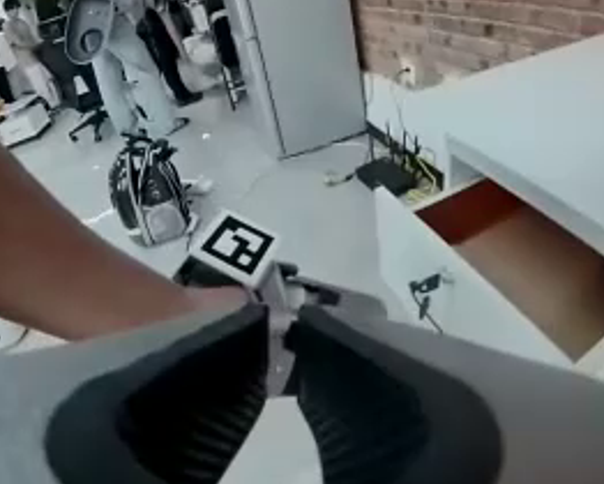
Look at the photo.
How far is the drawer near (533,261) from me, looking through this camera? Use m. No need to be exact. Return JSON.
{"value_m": 0.46}
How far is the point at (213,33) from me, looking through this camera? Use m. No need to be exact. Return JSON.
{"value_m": 2.26}
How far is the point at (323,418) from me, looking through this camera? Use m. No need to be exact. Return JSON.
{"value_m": 0.11}
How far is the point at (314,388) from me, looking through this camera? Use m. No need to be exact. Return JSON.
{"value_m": 0.11}
